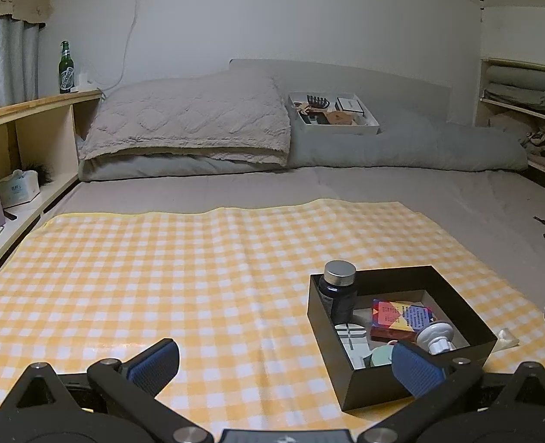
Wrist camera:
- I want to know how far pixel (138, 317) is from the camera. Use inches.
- 16.4 inches
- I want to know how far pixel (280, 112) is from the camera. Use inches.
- 42.4 inches
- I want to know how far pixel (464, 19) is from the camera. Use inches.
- 52.9 inches
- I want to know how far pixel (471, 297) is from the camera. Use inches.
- 19.0 inches
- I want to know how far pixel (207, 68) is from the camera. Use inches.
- 49.8 inches
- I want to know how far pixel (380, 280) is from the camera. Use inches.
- 17.8 inches
